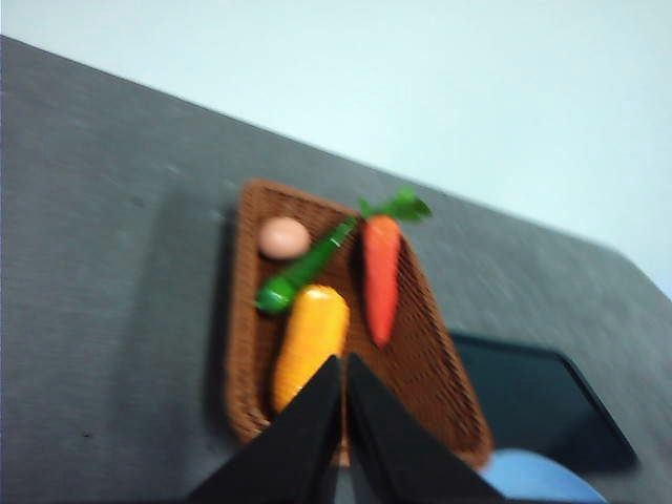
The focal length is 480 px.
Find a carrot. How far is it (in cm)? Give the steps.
Position in the image: (380, 275)
Edges: (363, 280), (397, 280)
Apparent size = 397 - 363 = 34 px
Real size ≈ 3.4 cm
Depth = focal length × real size / apparent size = 480 × 3.4 / 34 = 48.0 cm
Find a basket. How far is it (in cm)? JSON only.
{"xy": [425, 363], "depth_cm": 41.8}
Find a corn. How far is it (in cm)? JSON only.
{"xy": [308, 341], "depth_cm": 35.6}
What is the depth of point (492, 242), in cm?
83.7
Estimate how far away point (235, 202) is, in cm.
56.0
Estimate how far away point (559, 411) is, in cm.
52.7
